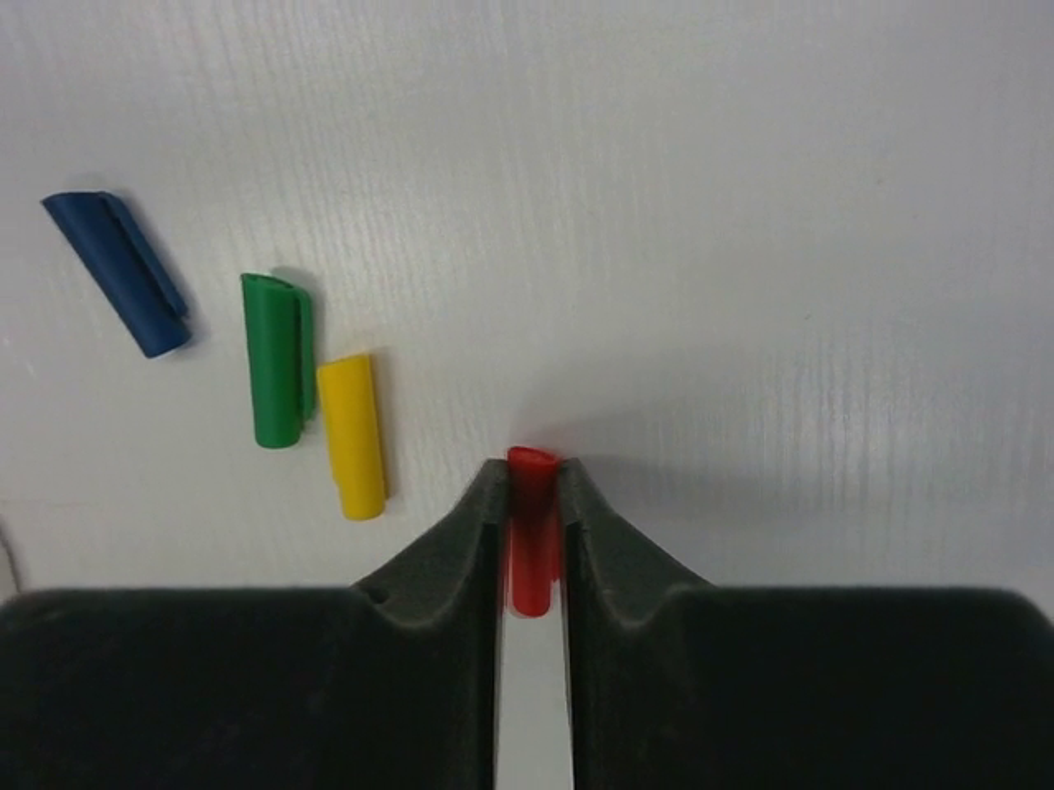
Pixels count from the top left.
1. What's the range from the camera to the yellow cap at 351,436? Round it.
Approximately 15 cm
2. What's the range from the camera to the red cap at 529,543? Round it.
Approximately 15 cm
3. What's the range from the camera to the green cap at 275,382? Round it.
Approximately 15 cm
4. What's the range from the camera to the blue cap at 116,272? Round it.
Approximately 15 cm
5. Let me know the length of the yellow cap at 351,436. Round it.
Approximately 4 cm
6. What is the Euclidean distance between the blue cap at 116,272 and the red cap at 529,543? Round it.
Approximately 11 cm
